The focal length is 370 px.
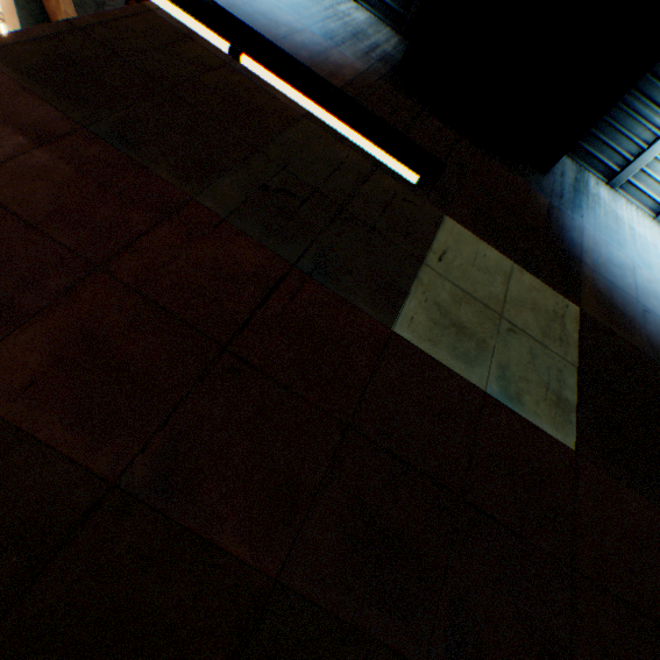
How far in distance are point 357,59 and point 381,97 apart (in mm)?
1283

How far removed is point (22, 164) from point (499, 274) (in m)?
6.66

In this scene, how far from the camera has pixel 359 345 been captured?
14.8 ft

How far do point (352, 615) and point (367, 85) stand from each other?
9.06 m

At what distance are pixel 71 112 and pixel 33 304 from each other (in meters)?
2.80

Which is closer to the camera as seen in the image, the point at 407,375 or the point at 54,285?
the point at 54,285

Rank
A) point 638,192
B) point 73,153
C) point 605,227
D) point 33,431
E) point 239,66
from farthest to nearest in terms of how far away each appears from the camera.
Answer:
point 638,192, point 605,227, point 239,66, point 73,153, point 33,431

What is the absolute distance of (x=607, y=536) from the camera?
444 centimetres

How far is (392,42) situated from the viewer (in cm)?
973

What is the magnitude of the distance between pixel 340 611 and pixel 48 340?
11.3ft

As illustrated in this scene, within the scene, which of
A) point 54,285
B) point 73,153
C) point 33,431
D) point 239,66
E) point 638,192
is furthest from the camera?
point 638,192

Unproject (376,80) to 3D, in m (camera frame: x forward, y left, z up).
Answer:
(8.28, -1.03, 5.45)

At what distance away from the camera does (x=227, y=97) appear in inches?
237

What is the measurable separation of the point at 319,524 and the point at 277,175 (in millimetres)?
4631

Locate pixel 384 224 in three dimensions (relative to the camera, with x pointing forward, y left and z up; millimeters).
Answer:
(5880, -866, 1661)

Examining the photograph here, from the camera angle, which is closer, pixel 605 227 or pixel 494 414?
pixel 494 414

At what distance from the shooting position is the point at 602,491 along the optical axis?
477 centimetres

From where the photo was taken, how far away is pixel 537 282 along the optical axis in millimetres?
6667

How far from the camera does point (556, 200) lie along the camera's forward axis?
8.70 m

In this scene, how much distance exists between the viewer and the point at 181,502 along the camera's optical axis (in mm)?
3064

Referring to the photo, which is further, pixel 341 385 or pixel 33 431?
pixel 341 385

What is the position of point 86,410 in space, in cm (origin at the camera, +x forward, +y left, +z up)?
(316, 204, -68)

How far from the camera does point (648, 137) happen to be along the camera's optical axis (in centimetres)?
967
